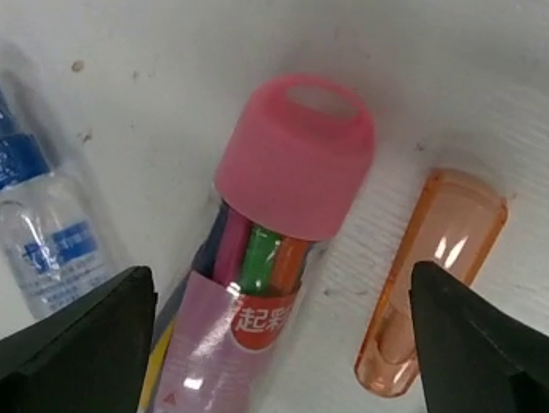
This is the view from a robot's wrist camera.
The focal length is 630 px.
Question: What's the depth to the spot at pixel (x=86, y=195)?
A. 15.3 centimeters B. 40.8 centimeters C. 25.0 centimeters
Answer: C

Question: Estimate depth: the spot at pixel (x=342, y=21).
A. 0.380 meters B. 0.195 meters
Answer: B

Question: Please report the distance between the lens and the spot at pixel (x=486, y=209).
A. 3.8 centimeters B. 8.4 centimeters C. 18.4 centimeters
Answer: C

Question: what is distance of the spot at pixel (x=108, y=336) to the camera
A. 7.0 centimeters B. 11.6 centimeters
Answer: B

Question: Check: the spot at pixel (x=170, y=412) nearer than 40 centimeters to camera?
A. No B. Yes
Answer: B

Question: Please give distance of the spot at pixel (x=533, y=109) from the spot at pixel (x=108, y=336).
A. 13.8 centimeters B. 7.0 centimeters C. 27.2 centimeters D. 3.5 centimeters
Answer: A

